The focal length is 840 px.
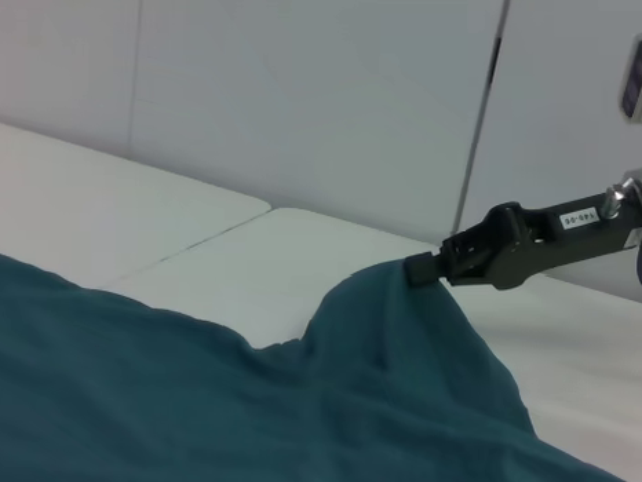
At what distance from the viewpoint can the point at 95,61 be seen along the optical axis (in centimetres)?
90.0

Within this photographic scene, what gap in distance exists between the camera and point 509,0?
2.439 feet

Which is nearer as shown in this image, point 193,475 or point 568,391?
point 193,475

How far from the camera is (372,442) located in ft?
1.397

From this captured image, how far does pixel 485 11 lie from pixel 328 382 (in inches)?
16.35

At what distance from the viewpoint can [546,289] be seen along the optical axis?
733 millimetres

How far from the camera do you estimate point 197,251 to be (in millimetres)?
681

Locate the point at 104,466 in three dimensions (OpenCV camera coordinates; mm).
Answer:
(-99, 102, 383)

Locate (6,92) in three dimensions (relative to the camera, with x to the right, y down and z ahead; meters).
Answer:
(-0.363, -0.171, 0.952)

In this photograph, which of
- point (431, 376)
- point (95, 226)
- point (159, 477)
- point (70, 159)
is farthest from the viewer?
point (70, 159)

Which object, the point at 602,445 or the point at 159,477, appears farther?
the point at 602,445

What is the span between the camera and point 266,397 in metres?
0.449

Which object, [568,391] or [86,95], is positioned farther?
[86,95]

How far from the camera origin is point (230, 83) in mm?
851

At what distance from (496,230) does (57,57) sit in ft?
1.975

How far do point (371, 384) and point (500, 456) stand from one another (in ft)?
0.288

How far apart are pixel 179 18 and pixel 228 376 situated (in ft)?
1.636

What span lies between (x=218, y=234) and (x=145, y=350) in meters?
0.249

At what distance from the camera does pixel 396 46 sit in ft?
2.575

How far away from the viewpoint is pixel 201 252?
0.682m

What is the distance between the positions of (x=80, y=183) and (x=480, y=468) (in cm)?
51.9

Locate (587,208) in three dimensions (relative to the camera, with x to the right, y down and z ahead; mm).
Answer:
(157, -19, 508)

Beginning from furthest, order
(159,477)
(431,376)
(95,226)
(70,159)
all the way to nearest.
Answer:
(70,159) > (95,226) > (431,376) > (159,477)
